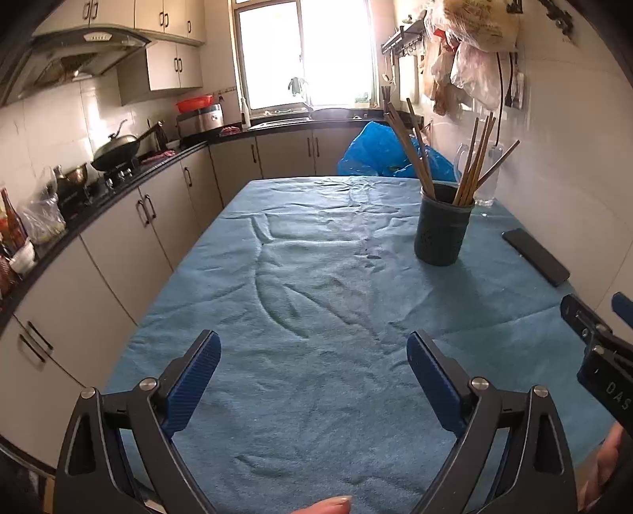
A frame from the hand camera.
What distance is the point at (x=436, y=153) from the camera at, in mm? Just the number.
769

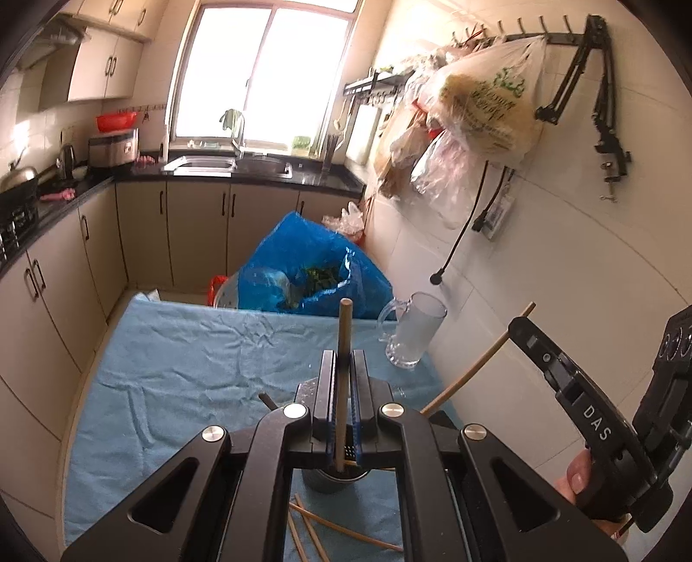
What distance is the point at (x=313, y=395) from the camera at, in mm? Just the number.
92

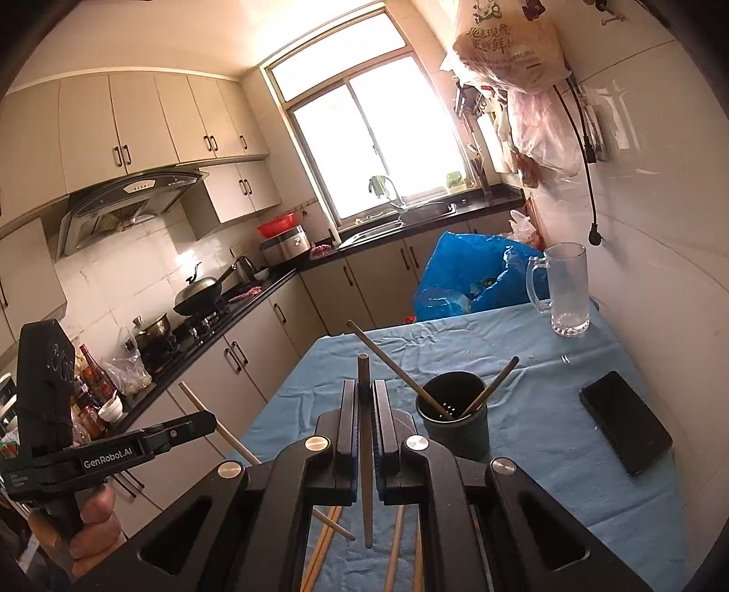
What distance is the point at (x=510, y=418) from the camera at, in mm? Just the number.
328

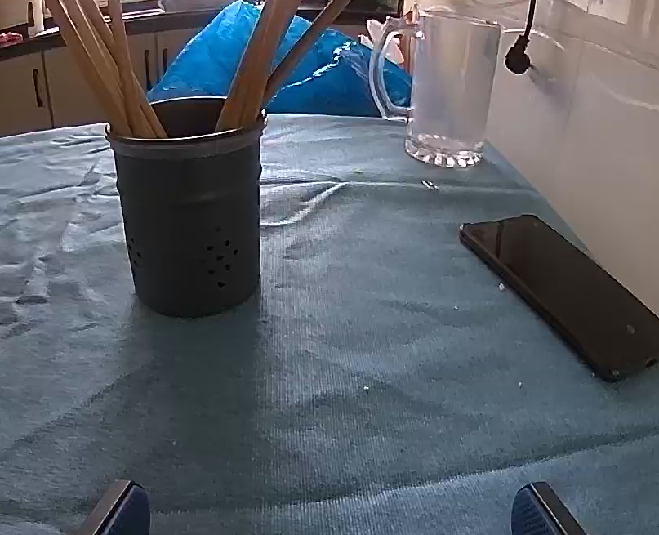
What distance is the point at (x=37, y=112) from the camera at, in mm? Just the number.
1368

